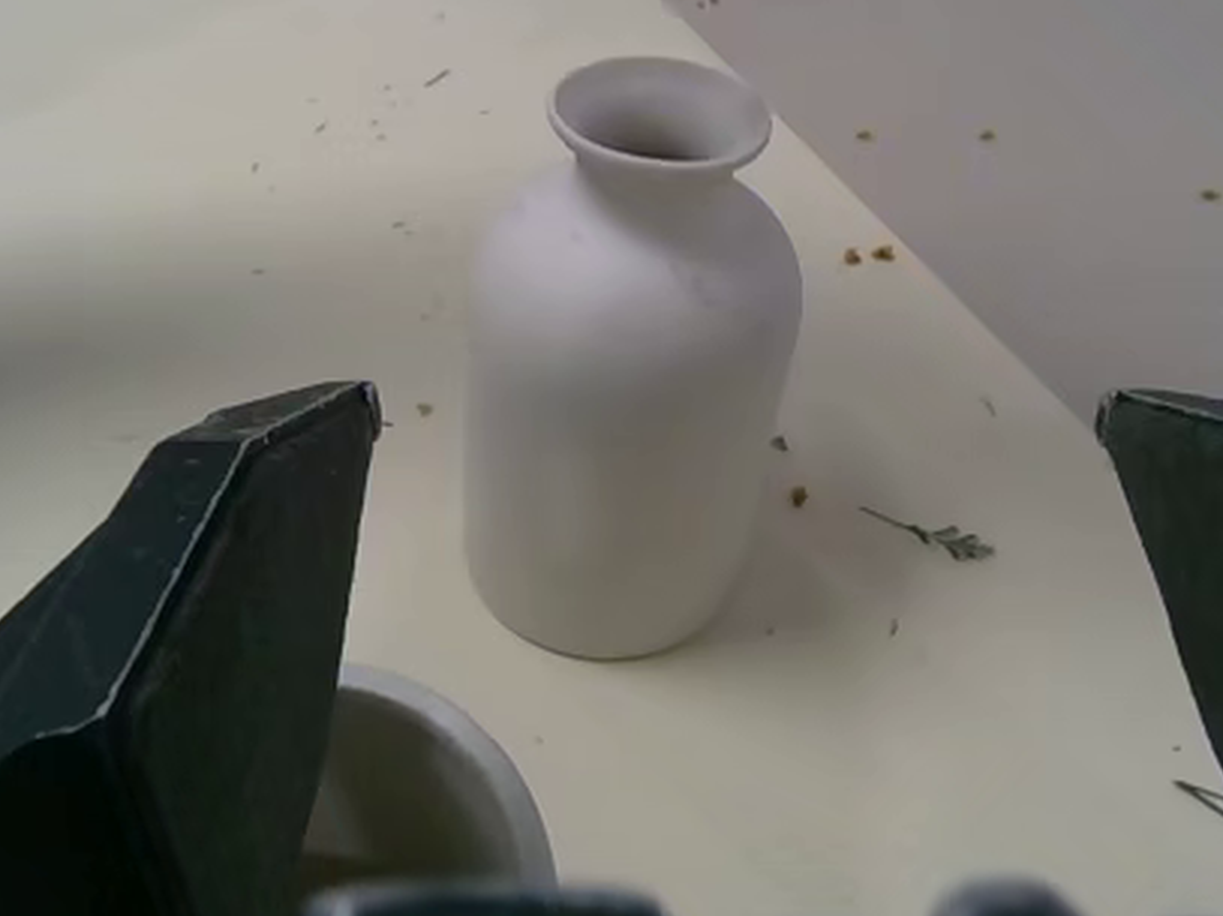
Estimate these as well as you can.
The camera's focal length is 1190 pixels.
Q1. At which pixel can you see any cylinder vase, and how far away, in inches? Answer in JSON.
A1. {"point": [422, 773], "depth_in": 6}

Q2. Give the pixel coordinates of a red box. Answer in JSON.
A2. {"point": null}

Q3. How wide should I open the fingers to get around the bottle vase in inches? Round it. Answer in JSON.
A3. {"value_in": 3}

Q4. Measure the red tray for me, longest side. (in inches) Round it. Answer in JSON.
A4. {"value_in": null}

